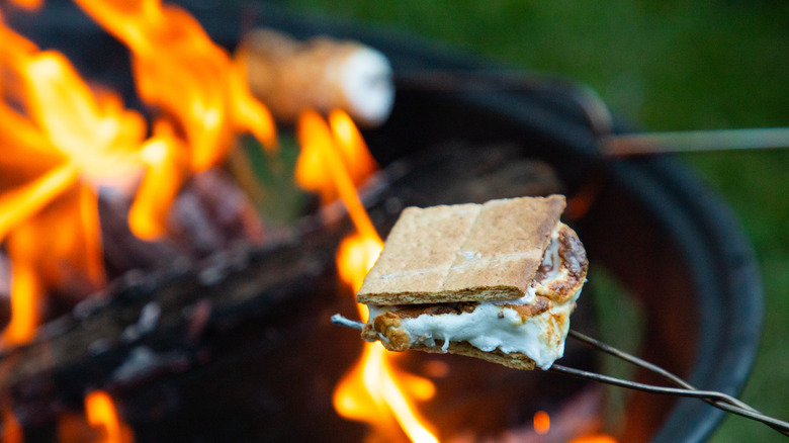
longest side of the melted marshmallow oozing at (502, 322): 6 cm
